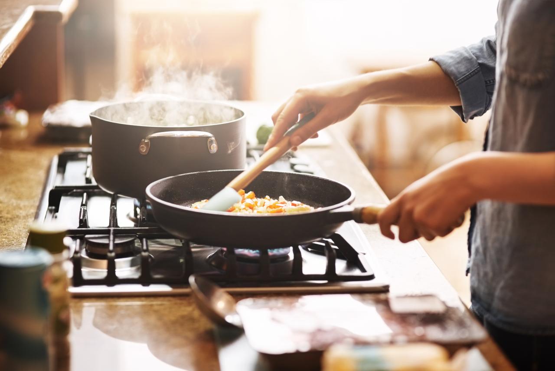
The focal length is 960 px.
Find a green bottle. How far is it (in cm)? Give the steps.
Position in the image: (55, 284)
Edge pixels: (49, 222), (64, 367)
Size in the image = √((64 - 49)² + (367 - 222)²) = 146 px
Actual size ≈ 15.8 cm
Distance from the camera = focal length × actual size / size in the image = 960 × 15.8 / 146 = 103.9 cm
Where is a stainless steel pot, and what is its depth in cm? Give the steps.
Position in the image: (164, 142)
Edge pixels: (93, 152), (245, 130)
Size in the image = √((245 - 93)² + (152 - 130)²) = 154 px
Actual size ≈ 22.9 cm
Distance from the camera = focal length × actual size / size in the image = 960 × 22.9 / 154 = 142.8 cm
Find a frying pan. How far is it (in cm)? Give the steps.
Position in the image: (254, 225)
Edge pixels: (152, 207), (380, 210)
Size in the image = √((380 - 152)² + (210 - 207)²) = 228 px
Actual size ≈ 29.4 cm
Distance from the camera = focal length × actual size / size in the image = 960 × 29.4 / 228 = 123.8 cm
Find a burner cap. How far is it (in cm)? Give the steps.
Position in the image: (253, 261)
Edge pixels: (206, 260), (292, 261)
Size in the image = √((292 - 206)² + (261 - 260)²) = 86 px
Actual size ≈ 11.6 cm
Distance from the camera = focal length × actual size / size in the image = 960 × 11.6 / 86 = 129.5 cm
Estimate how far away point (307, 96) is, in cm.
141.3
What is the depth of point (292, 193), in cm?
147.7
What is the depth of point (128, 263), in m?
1.295
